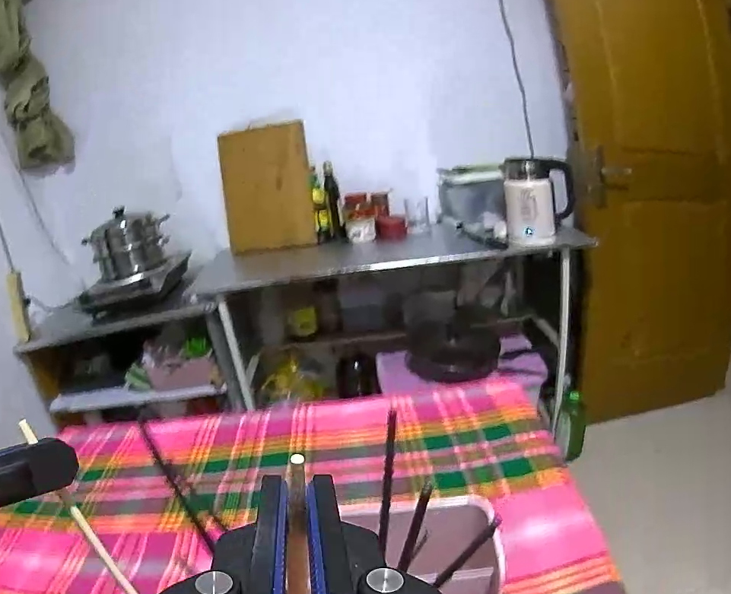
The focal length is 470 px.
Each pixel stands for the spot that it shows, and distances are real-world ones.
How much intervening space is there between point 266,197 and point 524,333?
1039mm

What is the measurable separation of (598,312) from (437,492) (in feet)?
3.973

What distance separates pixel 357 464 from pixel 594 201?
3.907 ft

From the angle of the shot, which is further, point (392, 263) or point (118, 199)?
point (118, 199)

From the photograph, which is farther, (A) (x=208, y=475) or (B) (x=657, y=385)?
(B) (x=657, y=385)

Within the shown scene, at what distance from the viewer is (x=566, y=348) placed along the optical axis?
1423 millimetres

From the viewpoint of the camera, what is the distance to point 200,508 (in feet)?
1.568

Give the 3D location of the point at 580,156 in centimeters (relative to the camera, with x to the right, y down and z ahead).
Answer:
(67.8, -45.7, 131.7)

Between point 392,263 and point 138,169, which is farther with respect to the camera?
point 138,169

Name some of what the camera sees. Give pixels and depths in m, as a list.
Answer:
- leaning wooden board (268, 187): 1.590 m
- white kettle (530, 202): 1.240 m

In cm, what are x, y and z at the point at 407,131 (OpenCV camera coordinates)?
(16.3, -59.7, 161.0)

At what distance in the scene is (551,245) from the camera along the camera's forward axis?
125.3 centimetres

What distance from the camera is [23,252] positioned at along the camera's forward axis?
1328 millimetres

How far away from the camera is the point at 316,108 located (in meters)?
1.575

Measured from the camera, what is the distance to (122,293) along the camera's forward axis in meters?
1.280

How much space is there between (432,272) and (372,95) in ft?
2.191

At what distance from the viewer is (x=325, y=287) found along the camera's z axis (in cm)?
163.8

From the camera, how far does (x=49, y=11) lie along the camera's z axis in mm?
1306
